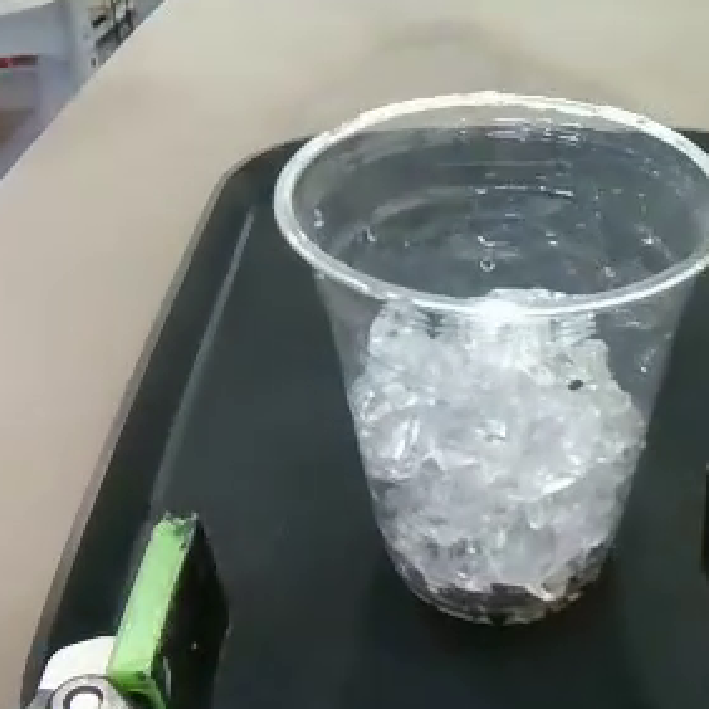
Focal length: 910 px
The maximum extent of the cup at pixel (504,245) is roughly 11.1 cm.
